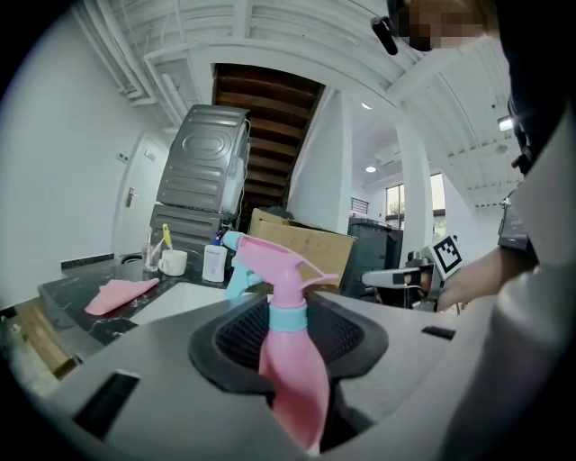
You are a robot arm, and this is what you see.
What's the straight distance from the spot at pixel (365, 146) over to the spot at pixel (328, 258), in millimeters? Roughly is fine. 3800 mm
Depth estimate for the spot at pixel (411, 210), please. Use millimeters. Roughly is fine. 1107 mm
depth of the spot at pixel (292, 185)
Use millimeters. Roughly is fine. 2674 mm
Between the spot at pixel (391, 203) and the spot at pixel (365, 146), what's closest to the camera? the spot at pixel (365, 146)
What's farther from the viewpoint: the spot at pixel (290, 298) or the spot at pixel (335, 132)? the spot at pixel (335, 132)
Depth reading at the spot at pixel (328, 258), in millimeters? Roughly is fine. 681 mm
